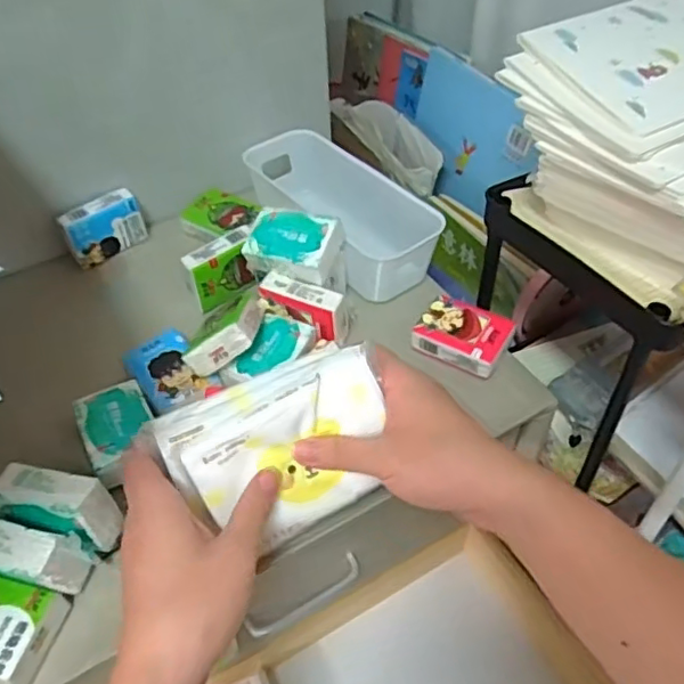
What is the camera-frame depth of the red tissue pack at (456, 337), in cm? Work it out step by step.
Opposite edges: (420, 317), (503, 352)
Actual size across the line of sight ≈ 7.7 cm
Size in pixels = √((503 - 420)² + (352 - 317)²) = 90 px
Focal length ≈ 660 px
Depth = focal length × actual size / size in pixels = 660 × 7.7 / 90 = 56.5 cm
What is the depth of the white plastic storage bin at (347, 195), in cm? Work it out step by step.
Opposite edges: (246, 150), (424, 277)
Actual size across the line of sight ≈ 22.1 cm
Size in pixels = √((424 - 246)² + (277 - 150)²) = 219 px
Depth = focal length × actual size / size in pixels = 660 × 22.1 / 219 = 66.6 cm
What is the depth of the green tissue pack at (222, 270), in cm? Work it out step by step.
Opposite edges: (181, 263), (250, 228)
Actual size across the line of sight ≈ 7.1 cm
Size in pixels = √((250 - 181)² + (263 - 228)²) = 77 px
Depth = focal length × actual size / size in pixels = 660 × 7.1 / 77 = 60.9 cm
